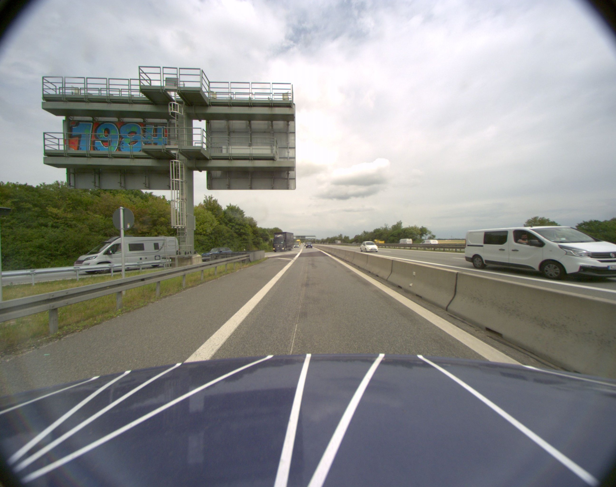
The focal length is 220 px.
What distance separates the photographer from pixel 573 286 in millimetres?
6995

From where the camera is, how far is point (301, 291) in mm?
7326

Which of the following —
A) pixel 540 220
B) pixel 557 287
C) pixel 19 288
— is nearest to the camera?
pixel 557 287

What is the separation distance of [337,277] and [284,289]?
3.05 m

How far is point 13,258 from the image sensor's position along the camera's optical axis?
16046mm

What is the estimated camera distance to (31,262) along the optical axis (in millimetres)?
16629

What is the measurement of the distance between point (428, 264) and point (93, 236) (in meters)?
30.2

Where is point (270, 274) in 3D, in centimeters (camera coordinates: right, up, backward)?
(-208, -151, -1166)

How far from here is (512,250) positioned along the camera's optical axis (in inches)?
355

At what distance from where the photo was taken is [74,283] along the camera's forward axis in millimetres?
10346

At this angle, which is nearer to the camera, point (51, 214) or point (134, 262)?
point (134, 262)

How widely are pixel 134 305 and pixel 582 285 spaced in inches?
547

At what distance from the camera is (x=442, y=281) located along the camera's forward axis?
485 centimetres

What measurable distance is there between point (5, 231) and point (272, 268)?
2060 cm

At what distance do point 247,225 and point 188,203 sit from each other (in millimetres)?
29126

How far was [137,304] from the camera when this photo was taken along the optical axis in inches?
245

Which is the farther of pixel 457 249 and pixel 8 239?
pixel 8 239

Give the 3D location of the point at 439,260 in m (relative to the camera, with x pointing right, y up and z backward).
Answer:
(10.02, -1.08, -16.66)

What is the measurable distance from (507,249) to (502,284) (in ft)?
7.54

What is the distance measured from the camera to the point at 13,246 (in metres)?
16.1

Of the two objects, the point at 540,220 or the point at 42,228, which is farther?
the point at 540,220

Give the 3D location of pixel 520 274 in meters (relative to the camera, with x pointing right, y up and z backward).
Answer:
(9.18, -1.24, -9.42)

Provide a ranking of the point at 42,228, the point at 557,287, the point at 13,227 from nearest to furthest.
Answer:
1. the point at 557,287
2. the point at 13,227
3. the point at 42,228
